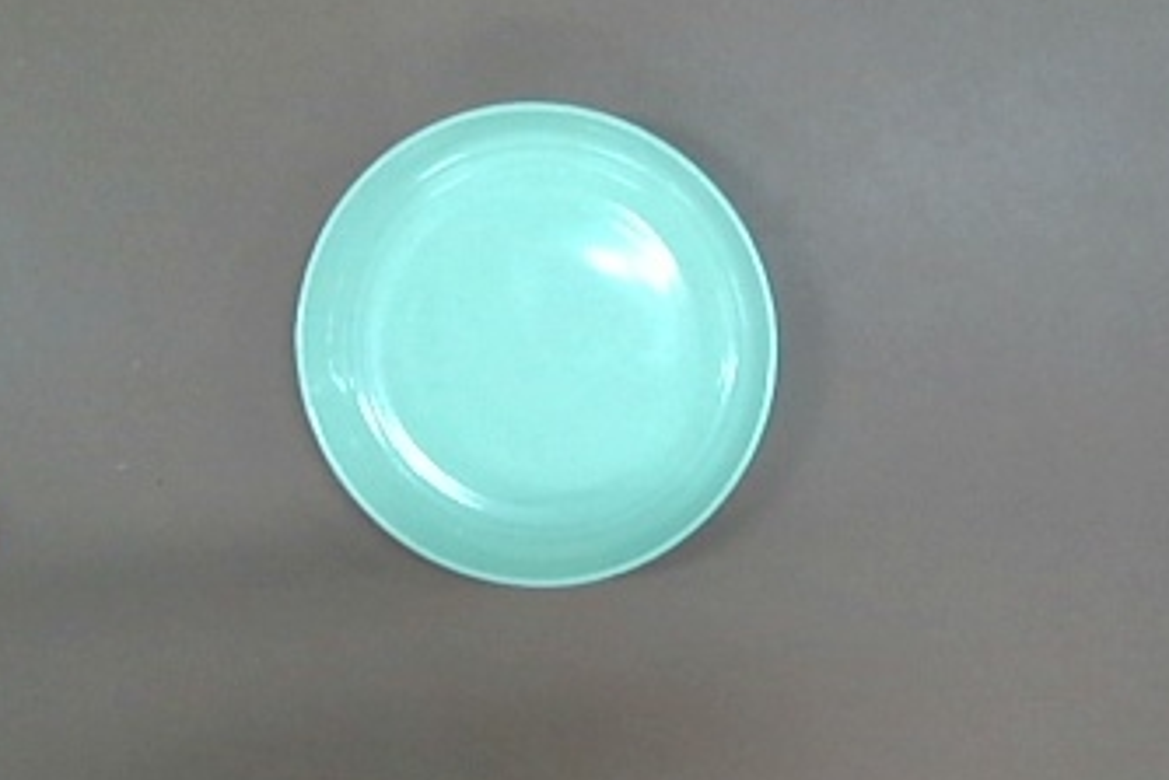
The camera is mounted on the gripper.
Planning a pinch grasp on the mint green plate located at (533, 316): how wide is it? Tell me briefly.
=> Around 197mm, I'd say.
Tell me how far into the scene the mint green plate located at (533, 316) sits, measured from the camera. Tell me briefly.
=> It's about 578mm away.
